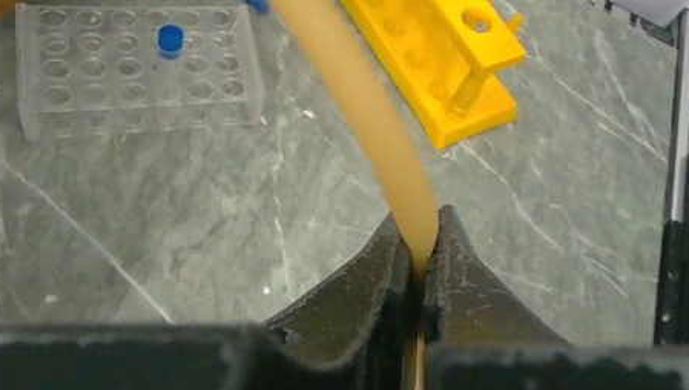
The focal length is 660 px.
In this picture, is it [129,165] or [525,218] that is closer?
[129,165]

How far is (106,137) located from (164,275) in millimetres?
96

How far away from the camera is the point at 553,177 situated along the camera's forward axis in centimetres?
48.6

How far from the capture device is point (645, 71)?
0.570 m

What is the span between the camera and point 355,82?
97 mm

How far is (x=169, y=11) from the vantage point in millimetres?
439

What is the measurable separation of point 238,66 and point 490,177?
190 millimetres

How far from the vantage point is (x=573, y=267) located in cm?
45.1

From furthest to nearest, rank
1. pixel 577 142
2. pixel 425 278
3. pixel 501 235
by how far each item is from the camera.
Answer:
1. pixel 577 142
2. pixel 501 235
3. pixel 425 278

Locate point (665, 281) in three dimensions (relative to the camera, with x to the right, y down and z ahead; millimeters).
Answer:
(236, 65, 463)

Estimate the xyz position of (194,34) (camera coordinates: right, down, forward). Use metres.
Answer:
(-0.094, -0.102, 0.434)

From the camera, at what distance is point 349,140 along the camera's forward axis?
0.461m

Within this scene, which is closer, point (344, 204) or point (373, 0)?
point (344, 204)

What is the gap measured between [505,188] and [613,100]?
0.505ft

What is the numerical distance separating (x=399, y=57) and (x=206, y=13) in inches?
5.46

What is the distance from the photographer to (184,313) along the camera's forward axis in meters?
0.384

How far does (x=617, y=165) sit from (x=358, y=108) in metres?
0.463

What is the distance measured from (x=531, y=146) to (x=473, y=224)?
0.301ft

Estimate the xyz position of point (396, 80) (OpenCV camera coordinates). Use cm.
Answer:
(3.9, -8.5, 48.8)

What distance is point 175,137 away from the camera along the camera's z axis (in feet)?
1.423

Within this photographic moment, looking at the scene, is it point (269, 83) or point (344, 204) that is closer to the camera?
point (344, 204)

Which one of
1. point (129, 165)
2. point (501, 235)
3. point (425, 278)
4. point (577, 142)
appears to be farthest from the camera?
point (577, 142)

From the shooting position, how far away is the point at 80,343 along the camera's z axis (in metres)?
0.038
